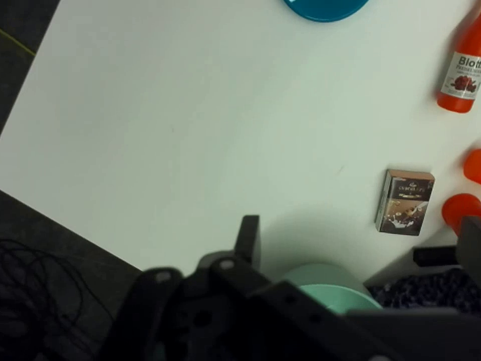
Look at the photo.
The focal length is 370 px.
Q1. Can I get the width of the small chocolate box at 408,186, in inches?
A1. 2.0

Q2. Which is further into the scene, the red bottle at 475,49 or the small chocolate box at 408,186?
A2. small chocolate box

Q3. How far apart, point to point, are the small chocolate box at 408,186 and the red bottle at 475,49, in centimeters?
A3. 14.9

